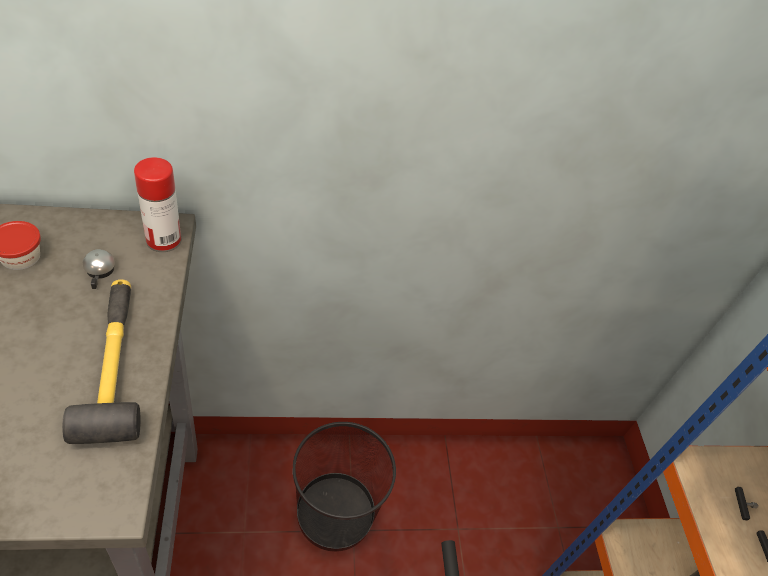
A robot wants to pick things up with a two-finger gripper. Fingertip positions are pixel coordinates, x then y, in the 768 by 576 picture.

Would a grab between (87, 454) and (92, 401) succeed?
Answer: Yes

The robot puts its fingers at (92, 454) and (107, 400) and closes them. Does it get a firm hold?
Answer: Yes

